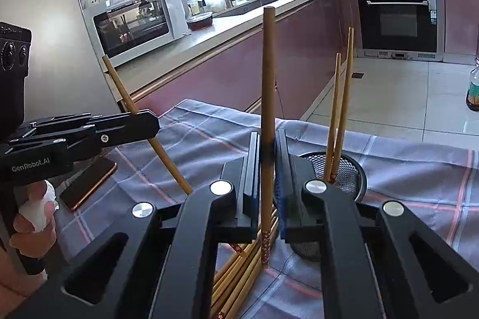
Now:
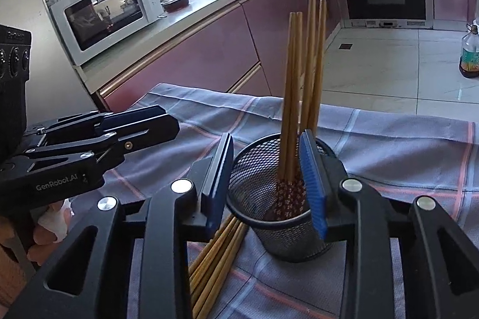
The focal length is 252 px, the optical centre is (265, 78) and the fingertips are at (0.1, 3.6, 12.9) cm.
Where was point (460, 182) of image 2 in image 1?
[459, 198]
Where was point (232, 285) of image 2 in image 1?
[263, 281]
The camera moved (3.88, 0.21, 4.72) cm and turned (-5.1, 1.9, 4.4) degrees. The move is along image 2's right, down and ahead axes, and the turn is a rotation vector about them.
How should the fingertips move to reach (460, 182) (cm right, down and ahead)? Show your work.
In image 1: (459, 198)
Lens distortion: too large to triangulate
Estimated depth ≈ 18.8 cm
Right of the camera ≈ 20.6 cm
Down from the camera ≈ 11.0 cm
From the fingertips = (right, down, depth) - fingertips = (20.6, 11.0, 18.8) - (0.1, 3.6, 12.9) = (20.5, 7.4, 5.9) cm
If I closed now, would that point be between the fingertips? no
